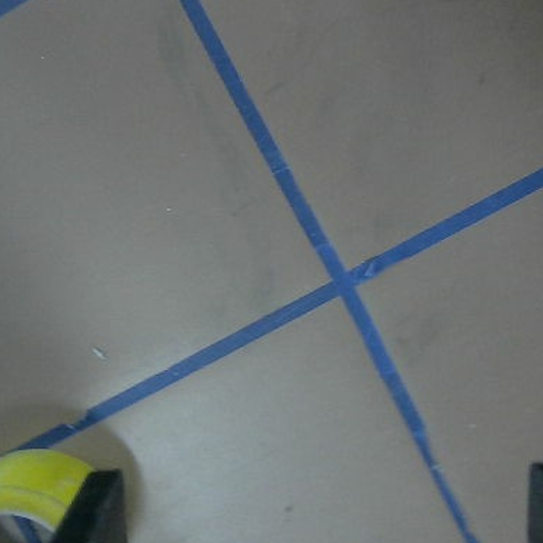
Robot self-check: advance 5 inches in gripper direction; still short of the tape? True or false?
true
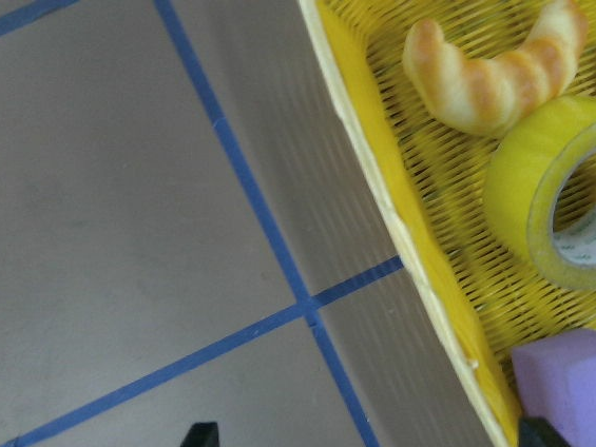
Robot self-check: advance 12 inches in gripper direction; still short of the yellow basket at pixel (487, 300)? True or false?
false
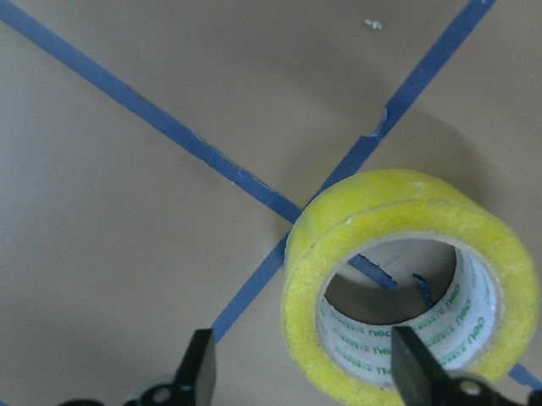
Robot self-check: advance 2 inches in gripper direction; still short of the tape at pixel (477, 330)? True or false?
false
